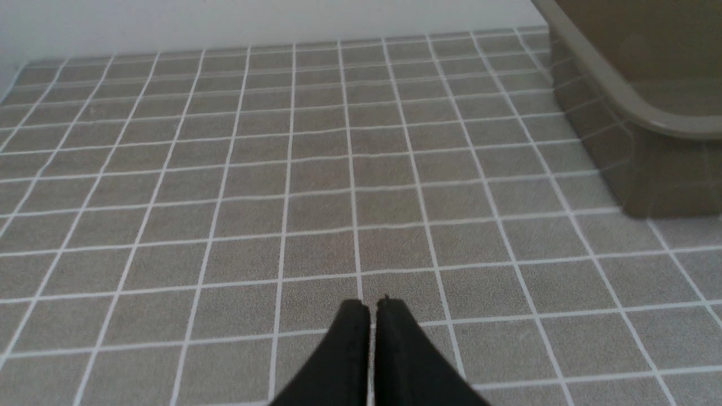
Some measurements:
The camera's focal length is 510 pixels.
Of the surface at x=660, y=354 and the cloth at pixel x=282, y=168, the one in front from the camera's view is the surface at x=660, y=354.
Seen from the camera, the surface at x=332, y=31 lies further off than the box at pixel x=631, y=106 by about 11.5 inches.
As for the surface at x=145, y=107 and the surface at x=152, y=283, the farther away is the surface at x=145, y=107.
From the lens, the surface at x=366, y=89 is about 18.5 inches away.
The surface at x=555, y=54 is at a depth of 16.6 inches.
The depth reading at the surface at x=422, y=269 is 12.1 inches.
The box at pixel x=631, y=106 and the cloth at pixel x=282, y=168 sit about 9.2 inches from each other.
